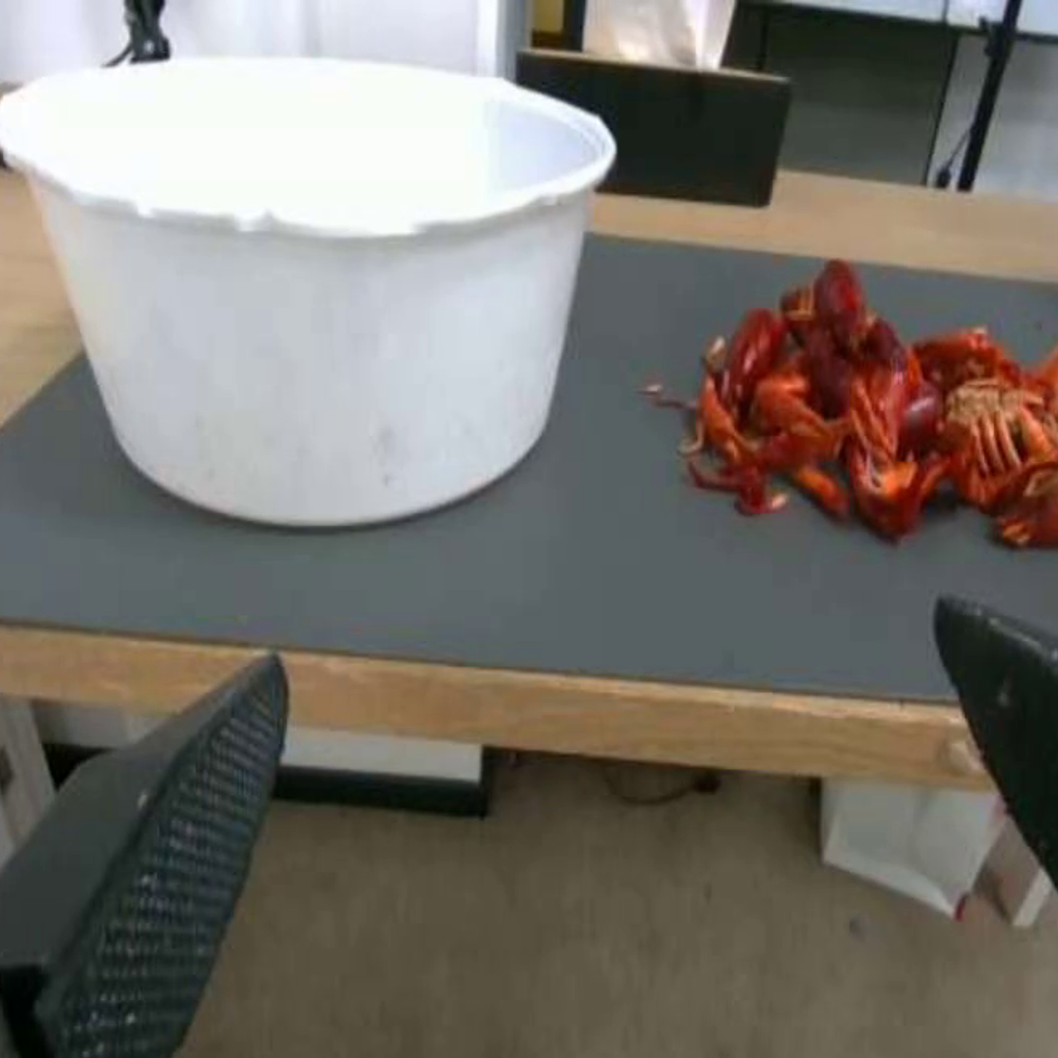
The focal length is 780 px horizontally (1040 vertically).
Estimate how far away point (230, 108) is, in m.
0.375
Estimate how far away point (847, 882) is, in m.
1.078
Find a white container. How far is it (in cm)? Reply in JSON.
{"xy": [319, 254], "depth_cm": 22.1}
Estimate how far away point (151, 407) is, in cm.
25.5
